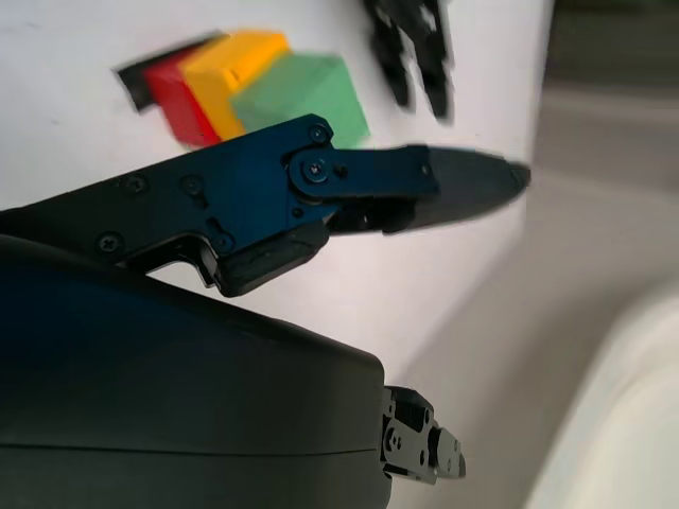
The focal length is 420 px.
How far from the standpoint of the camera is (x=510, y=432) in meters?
0.695

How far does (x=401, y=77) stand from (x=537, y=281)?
0.697 meters

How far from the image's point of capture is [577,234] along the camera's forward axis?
1.049m

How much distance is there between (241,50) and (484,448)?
682mm

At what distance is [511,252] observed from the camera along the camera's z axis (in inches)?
39.47

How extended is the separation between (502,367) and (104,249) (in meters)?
0.813

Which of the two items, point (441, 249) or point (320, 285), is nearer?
point (320, 285)

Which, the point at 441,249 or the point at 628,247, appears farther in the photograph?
the point at 628,247

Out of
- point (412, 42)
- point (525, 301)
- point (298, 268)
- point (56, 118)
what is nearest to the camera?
point (56, 118)

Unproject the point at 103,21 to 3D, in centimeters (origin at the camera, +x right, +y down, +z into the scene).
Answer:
(-14.7, -14.0, 24.8)

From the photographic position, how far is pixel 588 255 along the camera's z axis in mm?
994

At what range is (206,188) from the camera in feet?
0.266

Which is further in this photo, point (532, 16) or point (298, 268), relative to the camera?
point (532, 16)

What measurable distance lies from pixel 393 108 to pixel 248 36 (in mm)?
256

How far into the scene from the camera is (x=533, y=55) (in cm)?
70.4

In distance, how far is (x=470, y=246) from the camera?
815mm

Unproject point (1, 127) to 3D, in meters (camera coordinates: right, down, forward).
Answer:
(-0.193, -0.071, 0.231)

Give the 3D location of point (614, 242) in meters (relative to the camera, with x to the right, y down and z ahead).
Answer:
(0.660, -0.033, 1.024)

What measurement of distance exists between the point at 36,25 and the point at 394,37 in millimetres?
259

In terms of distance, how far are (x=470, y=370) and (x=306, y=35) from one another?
0.645 m

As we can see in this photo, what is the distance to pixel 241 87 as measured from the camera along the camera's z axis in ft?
0.760

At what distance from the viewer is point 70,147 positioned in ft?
0.848

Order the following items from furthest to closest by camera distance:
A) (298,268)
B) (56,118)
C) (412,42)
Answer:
(298,268) → (412,42) → (56,118)
